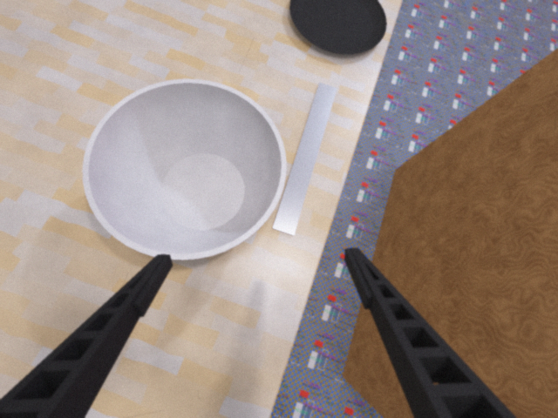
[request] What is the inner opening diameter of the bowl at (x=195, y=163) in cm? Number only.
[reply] 15.6
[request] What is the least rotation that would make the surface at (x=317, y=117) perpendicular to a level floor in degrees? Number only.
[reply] 90
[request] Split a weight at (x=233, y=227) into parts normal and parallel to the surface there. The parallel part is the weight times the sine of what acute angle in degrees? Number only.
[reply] 56
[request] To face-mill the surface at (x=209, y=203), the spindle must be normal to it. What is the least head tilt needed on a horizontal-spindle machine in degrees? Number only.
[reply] 90
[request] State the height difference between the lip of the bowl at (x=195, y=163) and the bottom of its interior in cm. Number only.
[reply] 7.5
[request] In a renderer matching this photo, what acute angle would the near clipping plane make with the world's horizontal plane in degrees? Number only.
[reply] 17
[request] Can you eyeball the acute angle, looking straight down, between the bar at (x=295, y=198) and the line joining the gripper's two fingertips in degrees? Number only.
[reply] 71
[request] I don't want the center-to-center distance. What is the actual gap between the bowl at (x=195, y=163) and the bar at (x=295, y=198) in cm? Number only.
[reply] 3.1
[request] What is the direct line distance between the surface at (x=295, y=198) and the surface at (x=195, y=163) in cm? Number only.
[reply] 12.1
